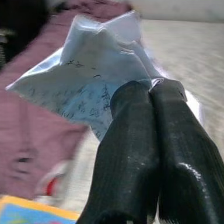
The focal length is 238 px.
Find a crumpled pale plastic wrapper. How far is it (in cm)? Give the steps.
Pixel: (90, 75)
Edge pixels: (56, 113), (139, 28)
Span in the image = sqrt((139 - 56)**2 + (113 - 28)**2) = 119 px
Actual span ~ 5.6 cm
Distance = focal length * actual span / span in the image = 238 * 5.6 / 119 = 11.2 cm
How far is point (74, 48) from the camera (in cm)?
9.1
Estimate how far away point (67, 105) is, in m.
0.111
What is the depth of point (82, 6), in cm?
128.4
